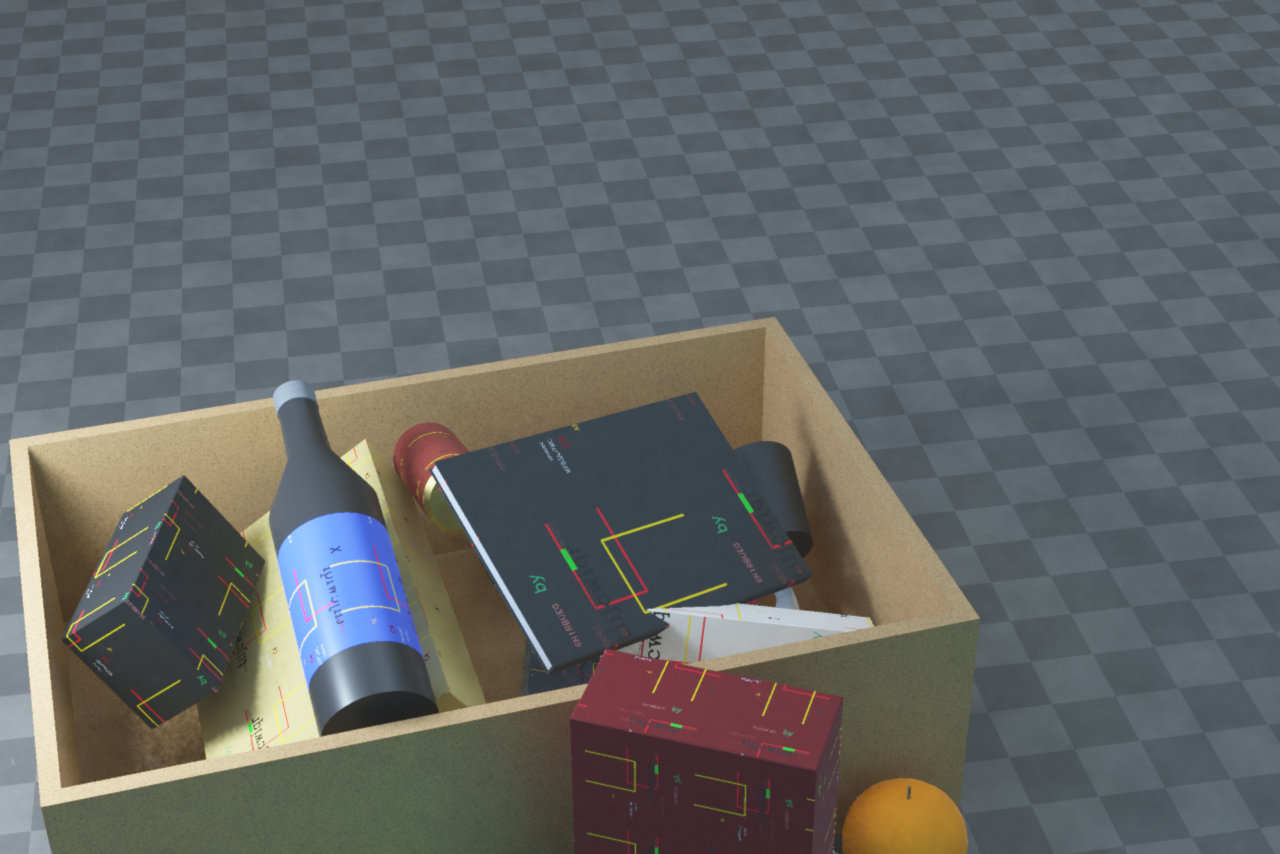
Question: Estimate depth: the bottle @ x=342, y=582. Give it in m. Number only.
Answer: 1.35

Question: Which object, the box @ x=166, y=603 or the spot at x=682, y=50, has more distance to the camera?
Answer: spot at x=682, y=50

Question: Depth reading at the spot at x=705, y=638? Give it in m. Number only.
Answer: 1.44

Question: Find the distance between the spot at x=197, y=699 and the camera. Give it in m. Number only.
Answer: 1.43

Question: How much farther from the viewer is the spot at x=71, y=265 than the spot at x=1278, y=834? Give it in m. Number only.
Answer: 0.67

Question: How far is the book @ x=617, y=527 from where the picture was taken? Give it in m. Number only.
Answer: 1.47

